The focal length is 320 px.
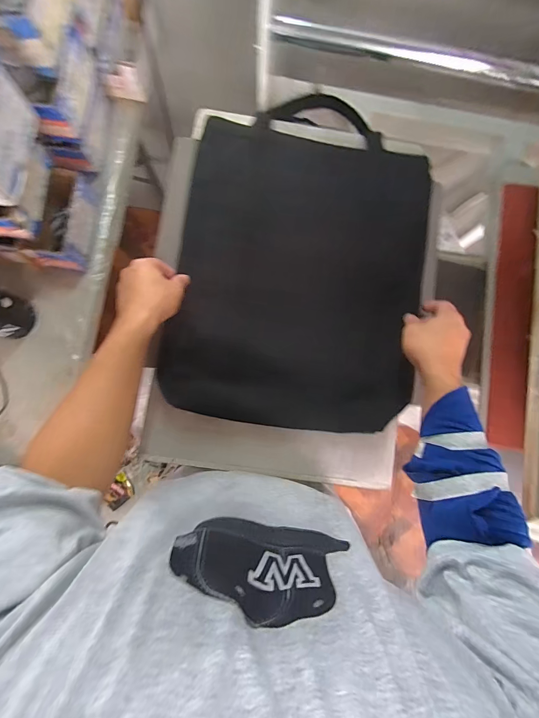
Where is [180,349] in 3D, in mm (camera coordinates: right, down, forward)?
(-130, -14, 461)

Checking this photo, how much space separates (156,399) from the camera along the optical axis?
1.620 ft

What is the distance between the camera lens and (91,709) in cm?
14.2

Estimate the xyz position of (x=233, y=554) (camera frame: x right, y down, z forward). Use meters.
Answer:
(-0.031, 0.166, 0.267)

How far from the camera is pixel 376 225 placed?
1.600 feet

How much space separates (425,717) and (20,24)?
79.9 centimetres

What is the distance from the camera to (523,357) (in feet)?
1.503

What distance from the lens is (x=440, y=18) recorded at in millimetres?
689

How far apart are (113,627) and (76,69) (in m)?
0.763

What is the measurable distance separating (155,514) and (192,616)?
0.131 metres

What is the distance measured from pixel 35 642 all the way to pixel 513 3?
1122 mm

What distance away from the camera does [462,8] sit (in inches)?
26.08

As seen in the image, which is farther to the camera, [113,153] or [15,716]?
[113,153]

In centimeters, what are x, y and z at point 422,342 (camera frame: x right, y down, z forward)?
(20.4, -2.2, 42.1)

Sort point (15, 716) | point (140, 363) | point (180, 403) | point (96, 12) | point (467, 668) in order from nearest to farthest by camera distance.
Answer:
1. point (15, 716)
2. point (467, 668)
3. point (140, 363)
4. point (180, 403)
5. point (96, 12)

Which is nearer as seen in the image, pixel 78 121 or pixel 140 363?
pixel 140 363

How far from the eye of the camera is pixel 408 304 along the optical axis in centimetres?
49.4

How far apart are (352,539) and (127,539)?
0.697 ft

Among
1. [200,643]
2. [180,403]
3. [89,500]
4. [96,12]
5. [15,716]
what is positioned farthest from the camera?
[96,12]

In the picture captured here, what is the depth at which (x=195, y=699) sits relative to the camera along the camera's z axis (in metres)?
0.153

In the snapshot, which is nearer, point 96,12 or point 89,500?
point 89,500

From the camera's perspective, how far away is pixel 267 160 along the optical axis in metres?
0.507

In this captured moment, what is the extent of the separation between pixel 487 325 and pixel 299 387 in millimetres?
350
